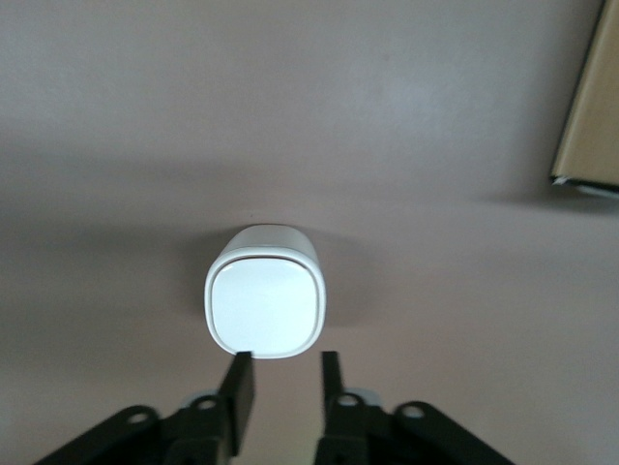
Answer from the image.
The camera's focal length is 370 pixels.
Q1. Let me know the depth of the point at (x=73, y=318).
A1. ~54.0 cm

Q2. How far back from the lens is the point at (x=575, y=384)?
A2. ~61.2 cm

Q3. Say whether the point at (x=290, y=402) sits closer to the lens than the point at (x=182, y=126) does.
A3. no

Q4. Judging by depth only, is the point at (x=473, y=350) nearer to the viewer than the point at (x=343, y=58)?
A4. no

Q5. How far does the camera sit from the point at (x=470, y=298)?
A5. ~56.1 cm

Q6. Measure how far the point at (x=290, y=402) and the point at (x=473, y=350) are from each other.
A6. ~30.3 cm

